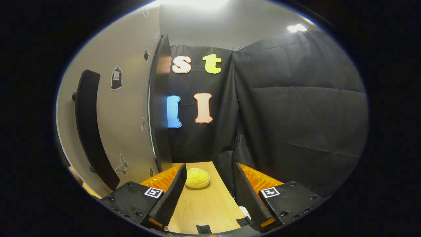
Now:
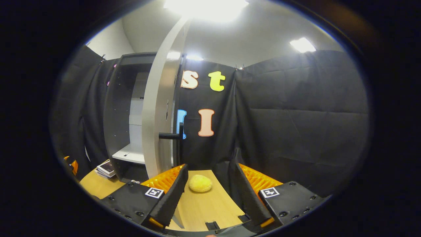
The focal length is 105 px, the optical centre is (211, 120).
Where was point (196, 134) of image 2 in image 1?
[193, 121]
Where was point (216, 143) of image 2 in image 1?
[216, 130]
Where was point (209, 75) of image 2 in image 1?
[203, 58]
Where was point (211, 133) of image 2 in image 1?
[210, 119]
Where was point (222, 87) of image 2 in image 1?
[219, 69]
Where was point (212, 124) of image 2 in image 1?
[210, 109]
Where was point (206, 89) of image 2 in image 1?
[201, 72]
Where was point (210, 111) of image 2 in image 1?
[207, 95]
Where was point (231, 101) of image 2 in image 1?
[230, 83]
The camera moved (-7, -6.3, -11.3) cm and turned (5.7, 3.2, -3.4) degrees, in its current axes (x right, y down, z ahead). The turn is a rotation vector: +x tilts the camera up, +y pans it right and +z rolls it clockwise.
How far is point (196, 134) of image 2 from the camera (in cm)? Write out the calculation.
Match in image 1: (193, 121)
Lens distortion: small
Without the rotation = (193, 121) rotated by (-5.7, -3.2, 3.4) degrees = (186, 130)
Disparity in x = 186 - 196 = -10 px
Pixels from centre = 186 - 211 = -25 px
Depth = (focal length · move right - pixels from centre · move ahead) / disparity = (105 · (-7) - (-25) · (-11.3)) / (-10) = (-735 - 282.5) / (-10) = -1017.5 / (-10) = 101.8 cm
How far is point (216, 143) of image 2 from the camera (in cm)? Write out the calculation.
Match in image 1: (216, 130)
Lens distortion: small
Without the rotation = (216, 130) rotated by (-5.7, -3.2, 3.4) degrees = (209, 141)
Disparity in x = 209 - 216 = -7 px, too small to triangulate
Depth ≈ 109.8 cm
